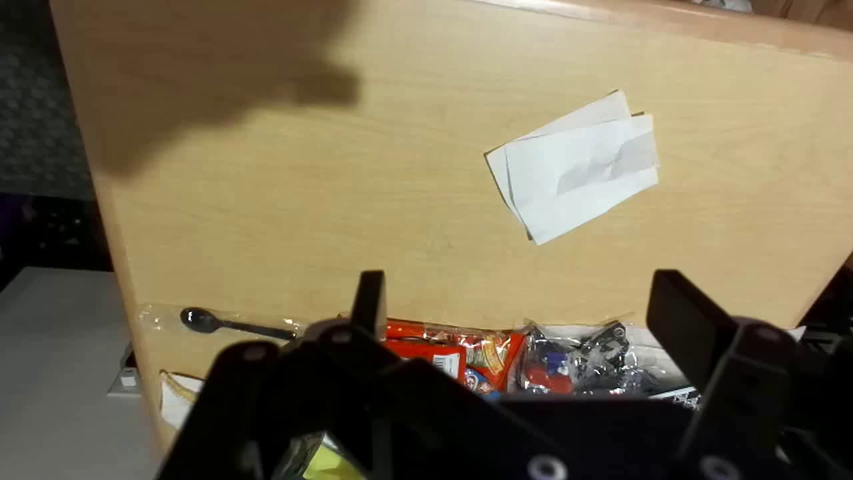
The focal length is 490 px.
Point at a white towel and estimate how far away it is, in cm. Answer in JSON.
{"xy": [580, 176], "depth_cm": 53.1}
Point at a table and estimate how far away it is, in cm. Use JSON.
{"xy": [413, 167], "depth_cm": 51.1}
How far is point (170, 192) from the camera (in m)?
0.506
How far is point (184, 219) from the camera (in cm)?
52.6
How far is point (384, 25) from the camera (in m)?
0.433
